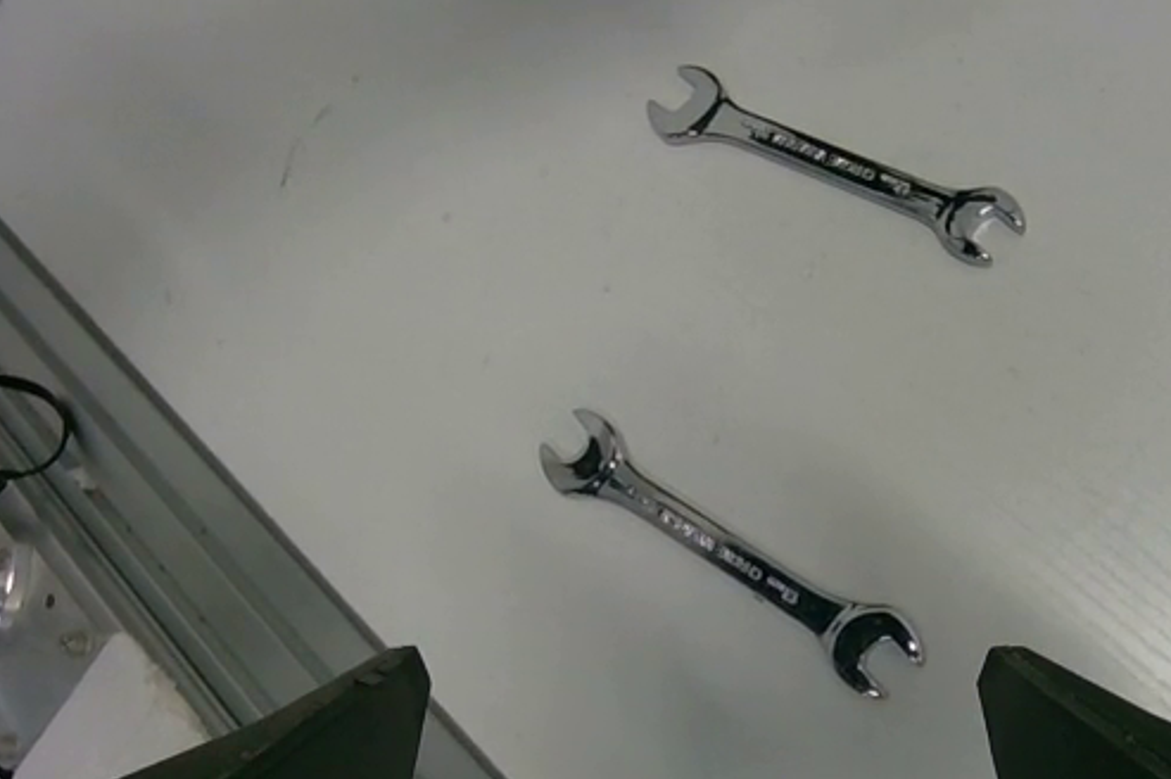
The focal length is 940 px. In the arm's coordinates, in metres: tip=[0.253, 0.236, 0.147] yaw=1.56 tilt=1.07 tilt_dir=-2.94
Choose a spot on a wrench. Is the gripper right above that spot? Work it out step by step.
Wrench: at (851, 625)
Going straight down, the gripper lands at: (885, 685)
Error right in the image: about -0.010 m
Error up in the image: about 0.019 m
Image right, in the arm's axes = (cos(yaw), sin(yaw)) = (cos(1.56), sin(1.56)) = (0.011, 1.000)
Image up, in the arm's axes = (-sin(yaw), cos(yaw)) = (-1.000, 0.011)
Move = error right * image right + error up * image up = -0.010 * (0.011, 1.000) + 0.019 * (-1.000, 0.011) = (-0.019, -0.010) m
New position = tip + move = (0.253, 0.236) + (-0.019, -0.010) = (0.234, 0.226) m
Length of the move = sqrt((-0.019)^2 + (-0.010)^2) = 0.021 m
Lined up (within 0.02 m)? 0.021 >= 0.02, so no
